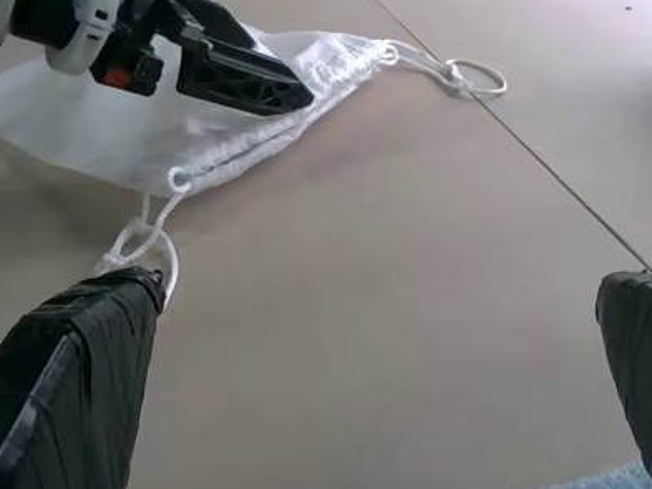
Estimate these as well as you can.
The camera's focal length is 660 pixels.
the depth at the surface at [345, 302]? 9.7 inches
What's the distance to the surface at [505, 83] from the camera position? 14.5 inches
Distance from camera to the surface at [395, 441]: does it exceed 4 inches? Reply YES or NO. YES
